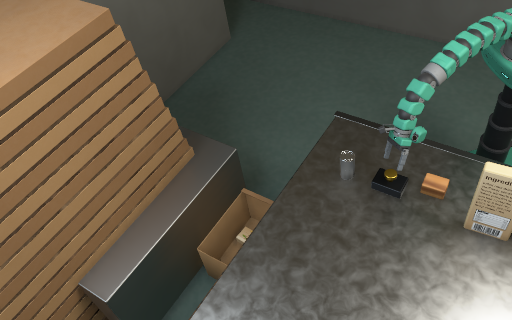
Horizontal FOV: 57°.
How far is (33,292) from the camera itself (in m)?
2.058

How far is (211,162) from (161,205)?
0.381m

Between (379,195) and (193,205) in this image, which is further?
(193,205)

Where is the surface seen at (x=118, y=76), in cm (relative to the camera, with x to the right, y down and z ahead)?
(-60.2, -36.6, 205.1)

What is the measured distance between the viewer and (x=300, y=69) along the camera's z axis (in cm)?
403.4

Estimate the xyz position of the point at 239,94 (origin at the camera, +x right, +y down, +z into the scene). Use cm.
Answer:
(-13.8, -54.8, 391.9)

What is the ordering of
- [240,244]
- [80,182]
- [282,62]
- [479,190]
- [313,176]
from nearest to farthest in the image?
[479,190]
[80,182]
[313,176]
[240,244]
[282,62]

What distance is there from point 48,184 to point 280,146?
6.108 feet

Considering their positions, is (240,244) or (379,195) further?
(240,244)

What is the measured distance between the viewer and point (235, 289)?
1.897m

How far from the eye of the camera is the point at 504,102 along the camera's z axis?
237.7 centimetres

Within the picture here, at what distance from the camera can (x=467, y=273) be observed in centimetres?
181.3

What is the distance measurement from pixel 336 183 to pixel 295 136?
4.452ft

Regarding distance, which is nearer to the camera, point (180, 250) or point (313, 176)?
point (313, 176)

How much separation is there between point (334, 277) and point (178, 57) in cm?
264.5

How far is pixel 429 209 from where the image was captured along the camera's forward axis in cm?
202.6

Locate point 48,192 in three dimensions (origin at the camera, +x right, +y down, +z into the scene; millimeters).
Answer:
(-860, 135, 1942)

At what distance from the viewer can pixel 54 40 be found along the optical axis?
1775 mm

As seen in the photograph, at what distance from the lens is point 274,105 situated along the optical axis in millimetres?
3771

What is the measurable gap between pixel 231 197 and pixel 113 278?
89.1 centimetres

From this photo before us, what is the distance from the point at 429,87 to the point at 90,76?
1363 mm

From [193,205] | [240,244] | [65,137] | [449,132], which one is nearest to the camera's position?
[65,137]

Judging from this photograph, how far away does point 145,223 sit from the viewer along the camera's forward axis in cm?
246.6
